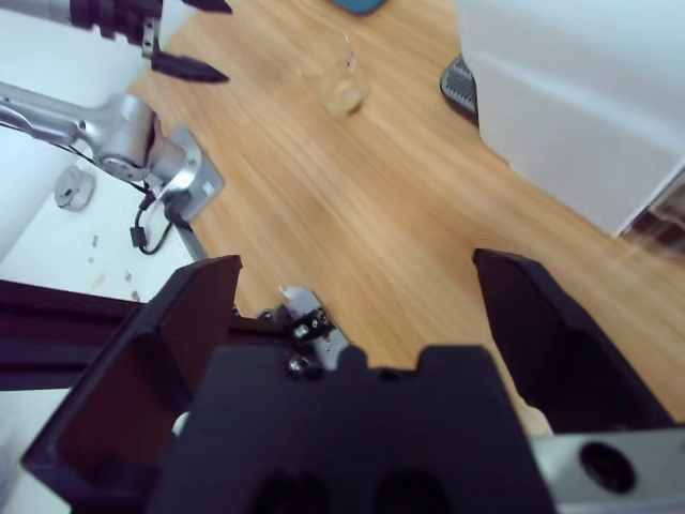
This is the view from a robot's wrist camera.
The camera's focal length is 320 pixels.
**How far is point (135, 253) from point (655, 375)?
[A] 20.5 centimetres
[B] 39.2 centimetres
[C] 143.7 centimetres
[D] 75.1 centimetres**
D

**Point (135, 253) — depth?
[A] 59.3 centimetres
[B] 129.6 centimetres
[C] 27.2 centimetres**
A

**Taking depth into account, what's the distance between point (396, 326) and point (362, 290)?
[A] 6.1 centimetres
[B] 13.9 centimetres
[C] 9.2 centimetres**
A

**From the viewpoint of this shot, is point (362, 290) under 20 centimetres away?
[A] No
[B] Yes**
A

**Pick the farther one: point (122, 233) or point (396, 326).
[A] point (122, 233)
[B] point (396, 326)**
A

